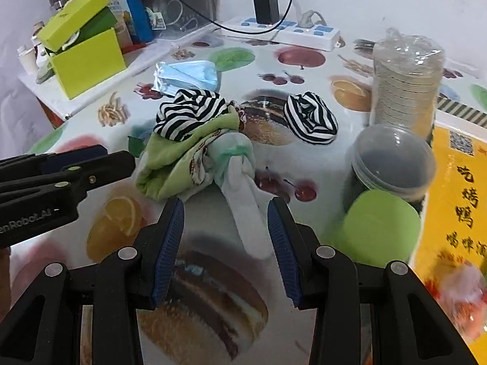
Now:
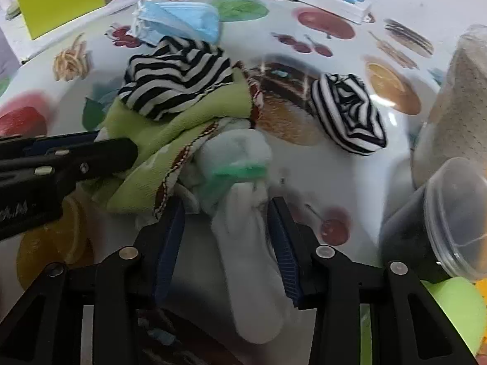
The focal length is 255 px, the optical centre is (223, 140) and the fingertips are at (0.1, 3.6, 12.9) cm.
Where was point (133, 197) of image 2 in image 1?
[175, 186]
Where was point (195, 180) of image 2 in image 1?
[209, 165]
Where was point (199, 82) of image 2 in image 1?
[206, 115]
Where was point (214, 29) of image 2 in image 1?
[214, 79]
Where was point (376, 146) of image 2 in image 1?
[330, 135]
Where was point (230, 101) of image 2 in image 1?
[226, 120]
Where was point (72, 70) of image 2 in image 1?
[113, 118]
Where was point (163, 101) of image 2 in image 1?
[184, 128]
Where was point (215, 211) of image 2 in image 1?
[222, 181]
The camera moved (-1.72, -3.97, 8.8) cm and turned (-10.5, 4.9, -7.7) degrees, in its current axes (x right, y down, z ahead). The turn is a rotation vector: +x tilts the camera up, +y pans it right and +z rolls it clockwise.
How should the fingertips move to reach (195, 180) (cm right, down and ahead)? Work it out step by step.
In image 1: (209, 165)
Lens distortion: small
With the camera's turn undone = (209, 165) rotated by (10.5, -4.9, 7.7) degrees = (187, 115)
Disparity in y = 115 - 180 = -65 px
Pixels from centre = 115 - 140 = -25 px
Depth = (focal length × move down - pixels from centre × move ahead) / disparity = (255 × (-3.97) - (-25) × 8.8) / (-65) = (-1012.35 - (-220)) / (-65) = -792.35 / (-65) = 12.2 cm
Right of the camera = (x - centre x) × depth / focal length = (195 - 223) × 12.2 / 255 = -1.3 cm
Down from the camera = (y - centre y) × depth / focal length = (180 - 140) × 12.2 / 255 = 1.9 cm
From the fingertips = (right, down, depth) - fingertips = (-1.3, 1.9, 12.2) - (0.1, 3.6, 12.9) = (-1.4, -1.7, -0.7) cm
Between the fingers? no
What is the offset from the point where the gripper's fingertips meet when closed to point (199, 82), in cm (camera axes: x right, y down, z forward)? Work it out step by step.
In image 1: (206, 115)
Lens distortion: small
With the camera's turn undone = (206, 115) rotated by (10.5, -4.9, 7.7) degrees = (190, 62)
Disparity in y = 62 - 82 = -20 px
Pixels from centre = 62 - 140 = -78 px
Depth = (focal length × move down - pixels from centre × move ahead) / disparity = (255 × (-3.97) - (-78) × 8.8) / (-20) = (-1012.35 - (-686.4)) / (-20) = -325.95 / (-20) = 16.3 cm
Right of the camera = (x - centre x) × depth / focal length = (199 - 223) × 16.3 / 255 = -1.5 cm
Down from the camera = (y - centre y) × depth / focal length = (82 - 140) × 16.3 / 255 = -3.7 cm
From the fingertips = (right, down, depth) - fingertips = (-1.5, -3.7, 16.3) - (0.1, 3.6, 12.9) = (-1.6, -7.3, 3.4) cm
Between the fingers? no
